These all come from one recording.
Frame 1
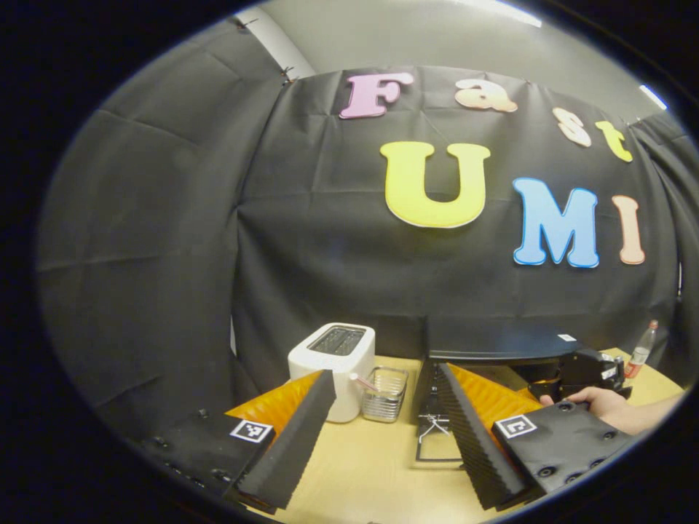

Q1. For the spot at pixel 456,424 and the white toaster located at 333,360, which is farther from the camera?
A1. the white toaster located at 333,360

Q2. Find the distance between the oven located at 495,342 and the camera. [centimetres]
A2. roughly 35.2 centimetres

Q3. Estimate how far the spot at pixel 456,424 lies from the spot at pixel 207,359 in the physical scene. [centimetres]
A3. roughly 73.8 centimetres

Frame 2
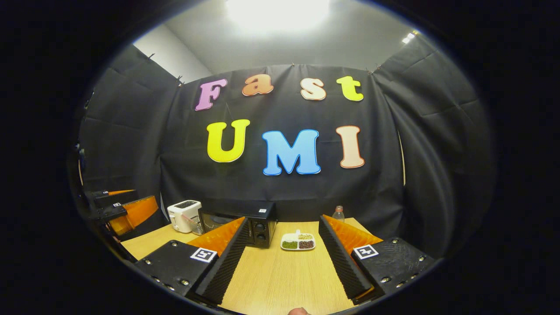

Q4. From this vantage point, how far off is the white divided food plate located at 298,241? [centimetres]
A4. roughly 53.7 centimetres

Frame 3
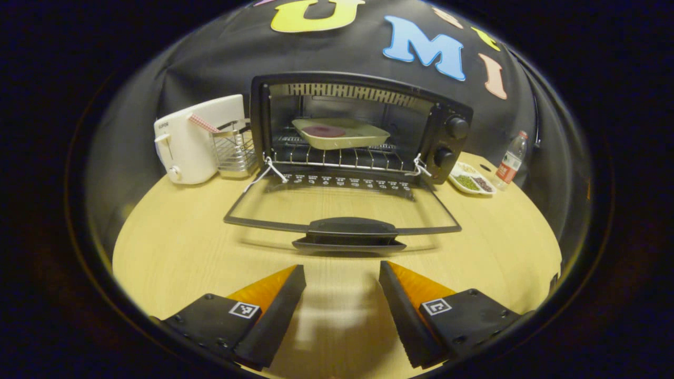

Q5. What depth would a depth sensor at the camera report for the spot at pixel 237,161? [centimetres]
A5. roughly 27.7 centimetres

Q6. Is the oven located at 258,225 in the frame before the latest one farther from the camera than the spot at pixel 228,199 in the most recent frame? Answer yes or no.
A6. yes

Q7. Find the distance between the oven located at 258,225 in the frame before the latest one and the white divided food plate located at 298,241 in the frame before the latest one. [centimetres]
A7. roughly 21.6 centimetres

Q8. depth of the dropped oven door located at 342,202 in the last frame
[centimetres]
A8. roughly 26.3 centimetres

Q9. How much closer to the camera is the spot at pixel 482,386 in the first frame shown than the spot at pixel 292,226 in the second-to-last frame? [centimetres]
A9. 63.2 centimetres

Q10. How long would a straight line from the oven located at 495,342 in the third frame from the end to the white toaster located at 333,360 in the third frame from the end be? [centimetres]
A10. roughly 30.4 centimetres

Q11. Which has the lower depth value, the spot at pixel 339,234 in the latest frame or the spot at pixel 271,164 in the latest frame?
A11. the spot at pixel 339,234 in the latest frame

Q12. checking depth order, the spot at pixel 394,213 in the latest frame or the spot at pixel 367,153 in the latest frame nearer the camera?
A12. the spot at pixel 394,213 in the latest frame

